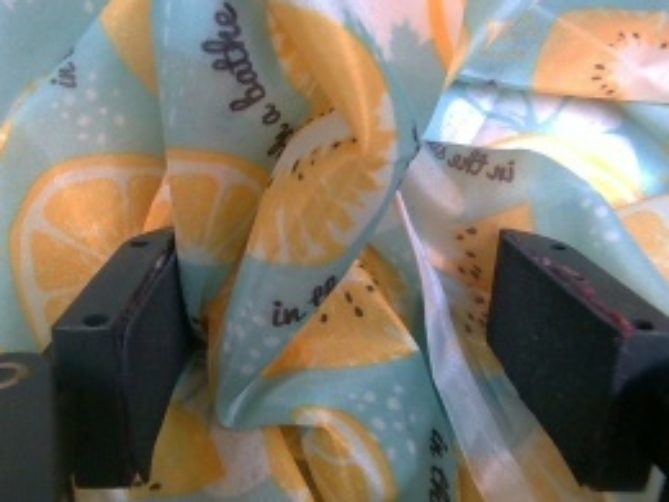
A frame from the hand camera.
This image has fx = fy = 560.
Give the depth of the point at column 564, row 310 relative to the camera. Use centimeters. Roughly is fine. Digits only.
7
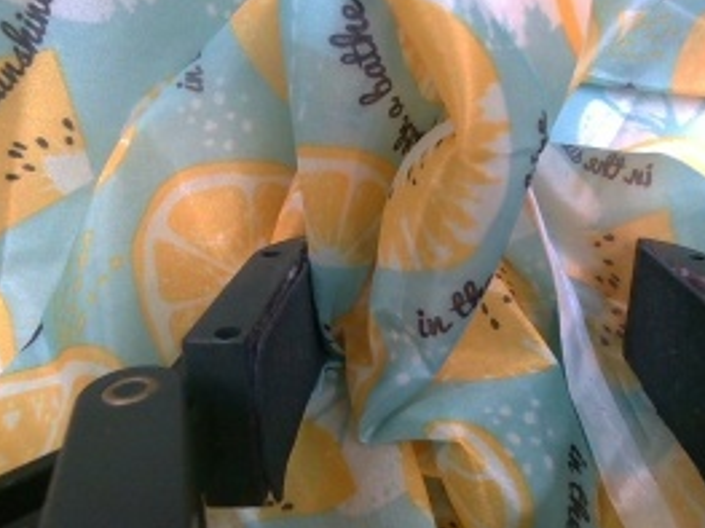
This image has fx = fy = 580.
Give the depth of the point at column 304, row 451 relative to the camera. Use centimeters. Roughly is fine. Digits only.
8
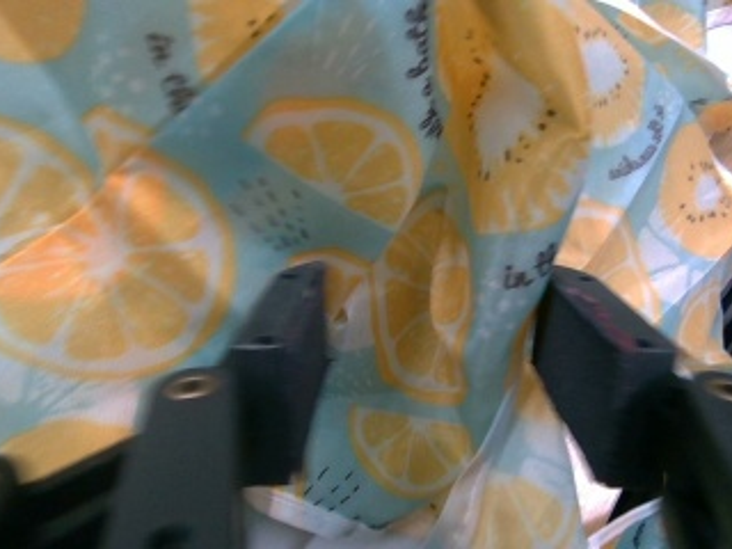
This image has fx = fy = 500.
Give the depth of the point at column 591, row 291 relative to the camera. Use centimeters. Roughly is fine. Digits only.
9
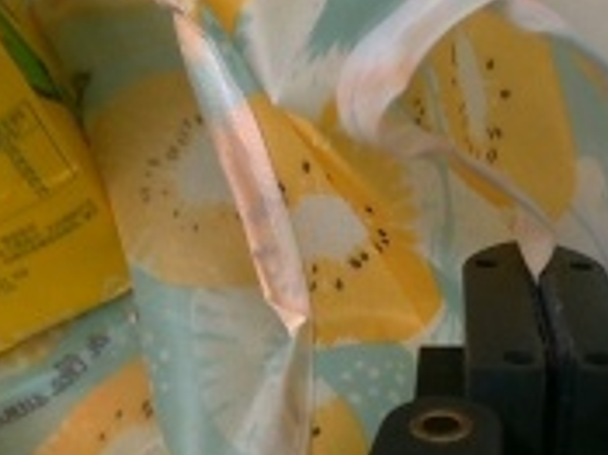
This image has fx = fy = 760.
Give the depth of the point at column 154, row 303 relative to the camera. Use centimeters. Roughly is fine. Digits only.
12
